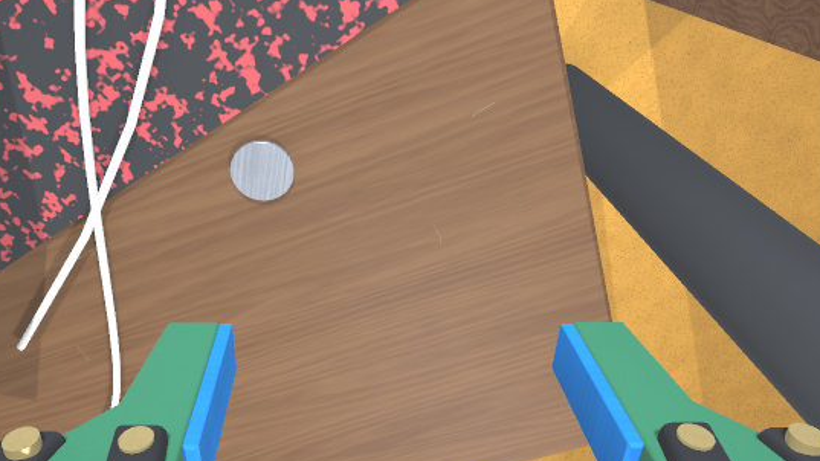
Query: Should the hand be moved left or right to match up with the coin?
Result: I'd say left.
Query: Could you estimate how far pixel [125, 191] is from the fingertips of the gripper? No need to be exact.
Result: My estimate: 15 centimeters.
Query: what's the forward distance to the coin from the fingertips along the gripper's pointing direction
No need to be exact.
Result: Estimated 12 centimeters.
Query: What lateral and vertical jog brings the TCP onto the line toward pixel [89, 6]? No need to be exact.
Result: 9 centimeters left and 5 centimeters up should do it.
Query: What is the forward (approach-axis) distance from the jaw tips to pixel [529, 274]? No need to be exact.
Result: 12 centimeters along the approach axis.
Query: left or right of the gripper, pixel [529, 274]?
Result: right
